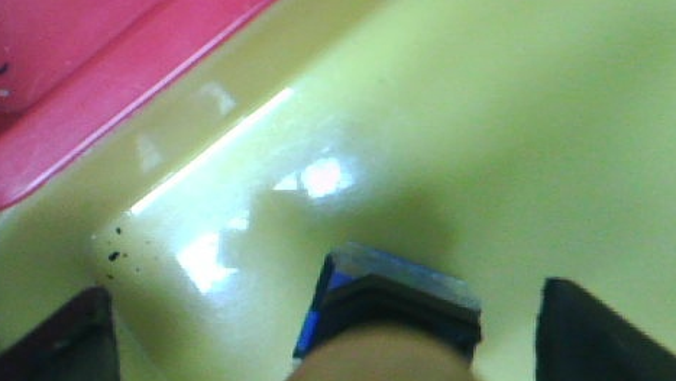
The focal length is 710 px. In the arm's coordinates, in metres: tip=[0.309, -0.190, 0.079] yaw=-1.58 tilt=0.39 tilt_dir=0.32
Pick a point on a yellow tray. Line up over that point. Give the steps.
Yellow tray: pixel (529, 84)
Going straight down, the gripper lands at: (342, 339)
Offset right in the picture ≈ 0.039 m
Offset up in the picture ≈ 0.046 m
Picture right, in the arm's axes = (cos(yaw), sin(yaw)) = (cos(-1.58), sin(-1.58)) = (-0.009, -1.000)
Picture up, in the arm's axes = (-sin(yaw), cos(yaw)) = (1.000, -0.009)
Move = offset right × picture right + offset up × picture up = 0.039 × (-0.009, -1.000) + 0.046 × (1.000, -0.009) = (0.046, -0.039) m
Target = tip + move = (0.309, -0.190) + (0.046, -0.039) = (0.355, -0.229) m
Distance to move = √(0.046² + (-0.039)²) = 0.060 m
Lined up already (within 0.02 m)? 0.060 ≥ 0.02, so no
